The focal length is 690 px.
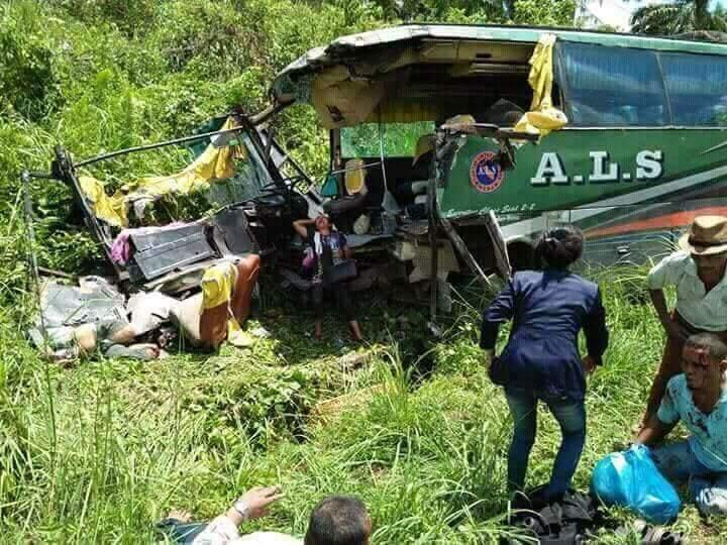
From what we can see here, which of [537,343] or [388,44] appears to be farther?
[388,44]

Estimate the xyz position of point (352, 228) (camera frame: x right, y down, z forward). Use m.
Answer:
(-0.11, -0.45, 7.07)

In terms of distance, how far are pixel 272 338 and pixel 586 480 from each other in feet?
9.83

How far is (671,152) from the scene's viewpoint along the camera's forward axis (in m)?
6.26

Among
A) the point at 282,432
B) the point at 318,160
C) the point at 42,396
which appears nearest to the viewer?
the point at 42,396

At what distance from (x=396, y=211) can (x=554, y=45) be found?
2.10 meters

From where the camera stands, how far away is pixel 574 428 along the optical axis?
133 inches

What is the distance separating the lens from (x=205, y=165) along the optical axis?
7.50 m

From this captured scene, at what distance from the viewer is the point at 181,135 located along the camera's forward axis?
9609mm

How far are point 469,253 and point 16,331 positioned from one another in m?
3.45

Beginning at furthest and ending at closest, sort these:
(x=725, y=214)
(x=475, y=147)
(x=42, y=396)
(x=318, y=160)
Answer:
(x=318, y=160)
(x=725, y=214)
(x=475, y=147)
(x=42, y=396)

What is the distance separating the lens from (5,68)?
8.88 meters

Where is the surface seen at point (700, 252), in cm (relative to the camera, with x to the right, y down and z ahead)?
(180, -11, 370)

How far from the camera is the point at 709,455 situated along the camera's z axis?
12.0ft

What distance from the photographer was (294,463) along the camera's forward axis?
4.01 meters

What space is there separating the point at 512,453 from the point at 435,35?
3224 mm

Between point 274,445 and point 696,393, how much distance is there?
251 centimetres

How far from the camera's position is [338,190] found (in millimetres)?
7992

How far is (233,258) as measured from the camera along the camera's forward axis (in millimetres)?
6262

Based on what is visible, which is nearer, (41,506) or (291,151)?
(41,506)

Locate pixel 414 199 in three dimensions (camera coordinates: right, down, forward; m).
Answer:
(0.50, -0.71, 6.74)

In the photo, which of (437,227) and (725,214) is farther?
(725,214)

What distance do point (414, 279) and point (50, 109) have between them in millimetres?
5948
